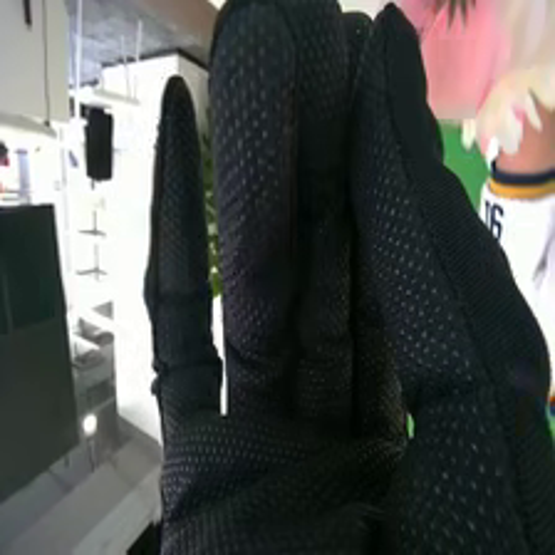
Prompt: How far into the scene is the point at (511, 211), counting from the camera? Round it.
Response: About 53 cm.

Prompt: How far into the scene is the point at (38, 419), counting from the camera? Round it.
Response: About 65 cm.

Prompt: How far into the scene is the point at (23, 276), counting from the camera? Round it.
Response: About 62 cm.

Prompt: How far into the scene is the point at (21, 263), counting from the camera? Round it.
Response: About 62 cm.

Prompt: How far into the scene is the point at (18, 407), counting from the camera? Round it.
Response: About 62 cm.

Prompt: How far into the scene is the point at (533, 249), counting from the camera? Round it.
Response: About 52 cm.

